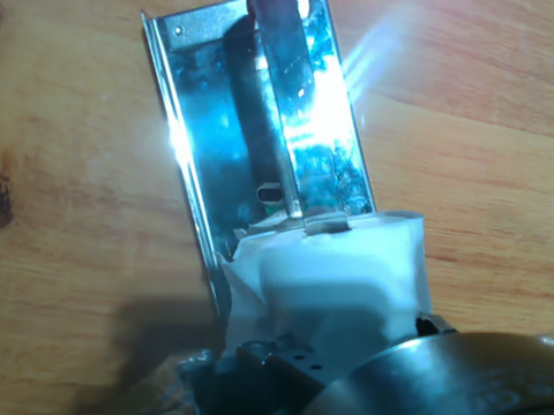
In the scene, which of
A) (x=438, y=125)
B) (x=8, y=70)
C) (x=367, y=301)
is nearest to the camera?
(x=367, y=301)

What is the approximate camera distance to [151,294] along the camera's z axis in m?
0.288

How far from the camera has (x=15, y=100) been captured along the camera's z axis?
280 millimetres

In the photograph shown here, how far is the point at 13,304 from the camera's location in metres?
0.278

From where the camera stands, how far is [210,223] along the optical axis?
291mm

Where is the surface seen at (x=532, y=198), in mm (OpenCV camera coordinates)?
(151, -5, 317)

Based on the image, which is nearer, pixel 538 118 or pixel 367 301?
pixel 367 301

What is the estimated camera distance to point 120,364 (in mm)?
285

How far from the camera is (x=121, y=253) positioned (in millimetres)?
286

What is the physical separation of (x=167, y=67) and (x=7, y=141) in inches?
3.76

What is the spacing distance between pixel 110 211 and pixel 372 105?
0.160 meters

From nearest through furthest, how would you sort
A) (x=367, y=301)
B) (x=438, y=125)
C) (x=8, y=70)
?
(x=367, y=301)
(x=8, y=70)
(x=438, y=125)

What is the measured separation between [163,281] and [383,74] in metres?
0.173

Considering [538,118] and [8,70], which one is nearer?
[8,70]

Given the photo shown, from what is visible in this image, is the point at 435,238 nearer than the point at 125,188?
No

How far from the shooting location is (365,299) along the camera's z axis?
0.575 feet

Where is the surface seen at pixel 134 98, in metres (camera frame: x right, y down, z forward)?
(-0.079, -0.061, 0.288)

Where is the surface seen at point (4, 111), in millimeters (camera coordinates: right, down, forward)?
(-148, -52, 279)

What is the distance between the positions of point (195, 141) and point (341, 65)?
0.093m

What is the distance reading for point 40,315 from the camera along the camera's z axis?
28.0cm

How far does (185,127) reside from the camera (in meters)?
0.289

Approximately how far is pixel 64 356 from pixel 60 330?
0.015m

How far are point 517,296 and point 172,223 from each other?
20.7 centimetres
